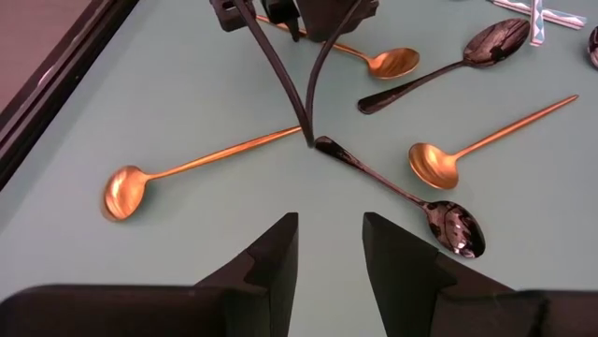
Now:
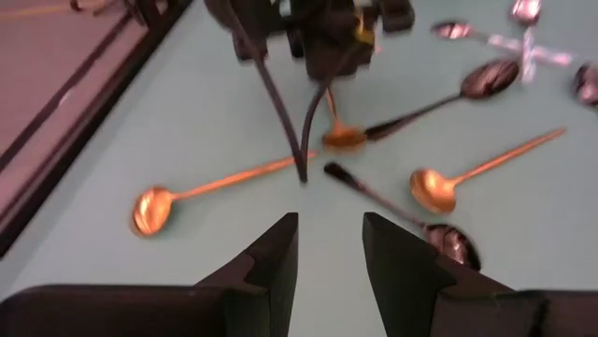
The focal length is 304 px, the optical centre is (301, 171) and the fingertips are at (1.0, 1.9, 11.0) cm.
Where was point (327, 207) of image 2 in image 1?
[319, 186]
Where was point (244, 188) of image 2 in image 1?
[227, 166]
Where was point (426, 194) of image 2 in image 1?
[426, 170]
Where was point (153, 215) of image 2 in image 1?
[126, 198]
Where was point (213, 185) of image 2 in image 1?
[192, 164]
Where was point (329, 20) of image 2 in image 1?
out of view
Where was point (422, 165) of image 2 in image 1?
[421, 139]
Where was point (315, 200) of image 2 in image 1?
[305, 179]
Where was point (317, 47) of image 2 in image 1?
[314, 1]
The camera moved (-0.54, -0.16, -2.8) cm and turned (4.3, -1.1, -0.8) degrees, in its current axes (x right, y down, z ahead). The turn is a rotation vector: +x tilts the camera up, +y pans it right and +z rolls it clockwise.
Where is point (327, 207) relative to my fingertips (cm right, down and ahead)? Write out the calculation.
In image 1: (319, 186)
Lens distortion: small
With the camera's turn undone = (319, 186) rotated by (-4.3, 1.1, 0.8) degrees = (325, 209)
Disparity in x = 325 − 327 = -2 px, too small to triangulate
Depth by eye ≈ 30.1 cm
Right of the camera = (x − centre x) × depth ÷ focal length = (327 − 301) × 30.1 ÷ 304 = 2.6 cm
Down from the camera = (y − centre y) × depth ÷ focal length = (207 − 171) × 30.1 ÷ 304 = 3.6 cm
From the fingertips = (right, down, depth) − fingertips = (2.6, 3.6, 30.1) − (1.0, 1.9, 11.0) = (1.6, 1.7, 19.1) cm
Between the fingers? no
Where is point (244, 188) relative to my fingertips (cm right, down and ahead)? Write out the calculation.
In image 1: (227, 166)
Lens distortion: small
With the camera's turn undone = (227, 166) rotated by (-4.3, 1.1, 0.8) degrees = (233, 188)
Disparity in x = 233 − 244 = -11 px
Pixels from centre = 233 − 301 = -68 px
Depth = (focal length × move right − pixels from centre × move ahead) ÷ disparity = (304 × (-0.54) − (-68) × (-2.8)) ÷ (-11) = (-164.16 − 190.4) ÷ (-11) = -354.56 ÷ (-11) = 32.2 cm
Right of the camera = (x − centre x) × depth ÷ focal length = (244 − 301) × 32.2 ÷ 304 = -6.0 cm
Down from the camera = (y − centre y) × depth ÷ focal length = (188 − 171) × 32.2 ÷ 304 = 1.8 cm
From the fingertips = (right, down, depth) − fingertips = (-6.0, 1.8, 32.2) − (1.0, 1.9, 11.0) = (-7.0, -0.1, 21.2) cm
Between the fingers? no
